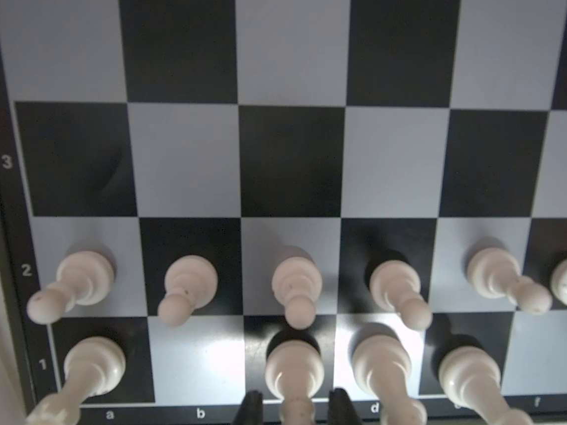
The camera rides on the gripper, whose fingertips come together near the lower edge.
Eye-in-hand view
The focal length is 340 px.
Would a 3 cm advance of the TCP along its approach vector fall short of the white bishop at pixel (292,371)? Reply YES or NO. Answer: NO
